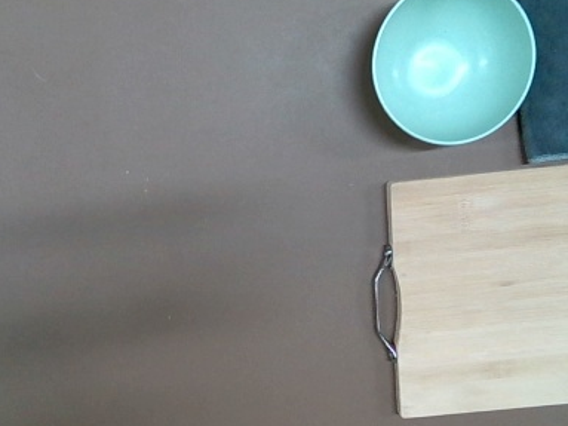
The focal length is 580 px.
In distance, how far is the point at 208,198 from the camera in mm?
540

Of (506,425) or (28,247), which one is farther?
(506,425)

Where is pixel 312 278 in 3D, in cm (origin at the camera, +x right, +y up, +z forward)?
(2.7, -6.3, 55.7)

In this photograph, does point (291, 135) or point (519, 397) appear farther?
point (519, 397)

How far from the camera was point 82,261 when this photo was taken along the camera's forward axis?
21.26 inches

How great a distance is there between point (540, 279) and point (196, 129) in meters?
0.354

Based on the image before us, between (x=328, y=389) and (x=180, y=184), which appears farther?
(x=328, y=389)

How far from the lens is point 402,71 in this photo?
0.521 meters

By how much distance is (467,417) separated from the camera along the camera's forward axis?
0.585 meters

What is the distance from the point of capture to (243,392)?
1.866 feet

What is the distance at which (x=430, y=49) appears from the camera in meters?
0.523

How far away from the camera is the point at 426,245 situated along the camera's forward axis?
54.7 centimetres

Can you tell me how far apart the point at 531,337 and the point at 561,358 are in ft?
0.124

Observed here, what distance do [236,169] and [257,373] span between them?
0.666 ft

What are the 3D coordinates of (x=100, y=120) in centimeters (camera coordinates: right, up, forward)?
(-17.0, 8.5, 52.2)

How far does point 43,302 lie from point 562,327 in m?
0.505

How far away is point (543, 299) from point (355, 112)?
0.254 meters

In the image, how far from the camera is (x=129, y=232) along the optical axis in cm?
53.9

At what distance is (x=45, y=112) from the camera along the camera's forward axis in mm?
518

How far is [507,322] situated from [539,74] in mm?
231

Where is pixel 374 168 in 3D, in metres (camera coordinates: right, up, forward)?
(0.083, 0.041, 0.546)
